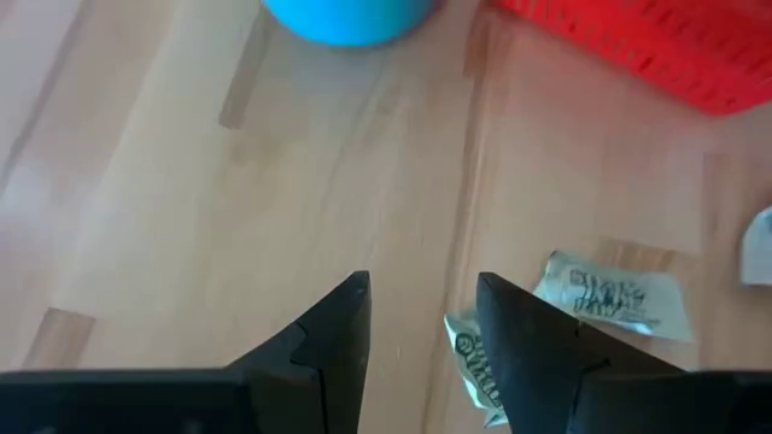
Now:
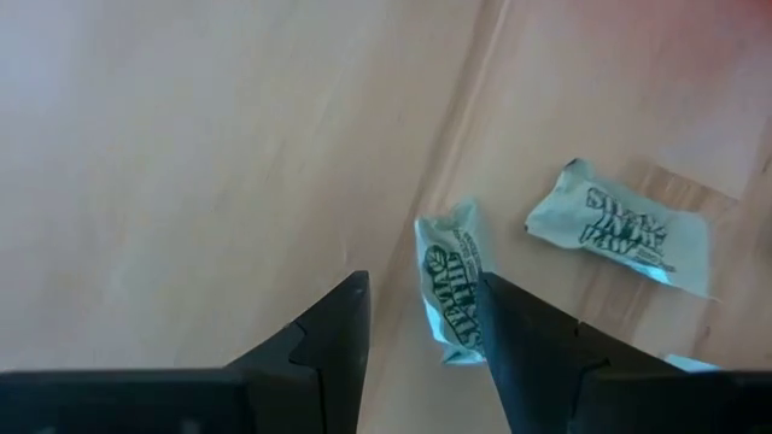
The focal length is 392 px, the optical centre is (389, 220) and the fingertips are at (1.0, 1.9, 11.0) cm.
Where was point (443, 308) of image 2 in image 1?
[477, 380]
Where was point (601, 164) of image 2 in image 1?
[578, 249]
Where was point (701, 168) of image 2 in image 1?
[660, 237]
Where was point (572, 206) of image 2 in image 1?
[561, 286]
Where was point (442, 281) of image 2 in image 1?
[473, 359]
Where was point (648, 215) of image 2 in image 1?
[624, 281]
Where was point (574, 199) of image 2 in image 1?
[561, 280]
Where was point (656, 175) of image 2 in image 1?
[626, 249]
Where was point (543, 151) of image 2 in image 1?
[530, 247]
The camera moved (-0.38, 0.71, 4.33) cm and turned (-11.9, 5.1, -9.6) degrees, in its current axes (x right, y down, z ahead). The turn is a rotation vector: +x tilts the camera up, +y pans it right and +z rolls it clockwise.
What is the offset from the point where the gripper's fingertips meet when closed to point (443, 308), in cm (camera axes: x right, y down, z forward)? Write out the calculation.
Match in image 1: (477, 380)
Lens distortion: small
With the camera's turn undone = (477, 380) rotated by (11.9, -5.1, 9.6) degrees = (418, 299)
Disparity in x = 418 − 443 = -25 px
Pixels from centre = 418 − 389 = 29 px
Depth = (focal length × move right − pixels from centre × move ahead) ÷ disparity = (392 × (-0.38) − 29 × 4.33) ÷ (-25) = (-148.96 − 125.57) ÷ (-25) = -274.53 ÷ (-25) = 11.0 cm
Right of the camera = (x − centre x) × depth ÷ focal length = (443 − 389) × 11.0 ÷ 392 = 1.5 cm
Down from the camera = (y − centre y) × depth ÷ focal length = (308 − 220) × 11.0 ÷ 392 = 2.5 cm
From the fingertips = (right, down, depth) − fingertips = (1.5, 2.5, 11.0) − (1.0, 1.9, 11.0) = (0.5, 0.6, 0.0) cm
Is that point where the fingertips would close? yes
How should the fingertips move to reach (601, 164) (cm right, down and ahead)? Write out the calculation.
Match in image 1: (578, 249)
Lens distortion: small
With the camera's turn undone = (578, 249) rotated by (11.9, -5.1, 9.6) degrees = (536, 195)
Disparity in x = 536 − 601 = -65 px
Pixels from centre = 536 − 389 = 147 px
Depth = (focal length × move right − pixels from centre × move ahead) ÷ disparity = (392 × (-0.38) − 147 × 4.33) ÷ (-65) = (-148.96 − 636.51) ÷ (-65) = -785.47 ÷ (-65) = 12.1 cm
Right of the camera = (x − centre x) × depth ÷ focal length = (601 − 389) × 12.1 ÷ 392 = 6.5 cm
Down from the camera = (y − centre y) × depth ÷ focal length = (164 − 220) × 12.1 ÷ 392 = -1.7 cm
From the fingertips = (right, down, depth) − fingertips = (6.5, -1.7, 12.1) − (1.0, 1.9, 11.0) = (5.5, -3.6, 1.1) cm
Is that point where the fingertips would close? no
